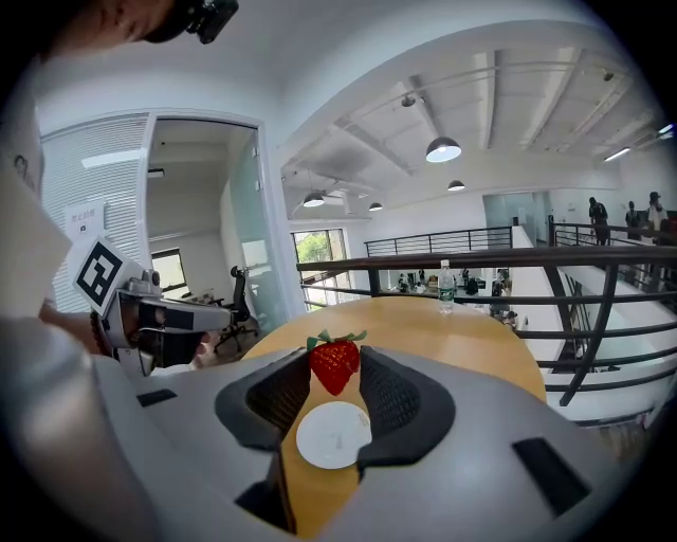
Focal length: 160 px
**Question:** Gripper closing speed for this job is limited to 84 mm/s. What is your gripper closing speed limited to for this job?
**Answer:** 84 mm/s

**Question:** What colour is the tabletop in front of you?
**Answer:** The tabletop is a yellowish-orange wood colour.

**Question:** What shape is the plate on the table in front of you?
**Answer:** Round

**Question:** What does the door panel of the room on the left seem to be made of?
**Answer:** Glass

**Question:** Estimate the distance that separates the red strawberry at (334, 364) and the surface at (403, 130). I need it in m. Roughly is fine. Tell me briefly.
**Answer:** Approximately 4.6 m.

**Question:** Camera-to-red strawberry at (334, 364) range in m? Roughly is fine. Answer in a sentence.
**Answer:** Its depth is about 0.1 m.

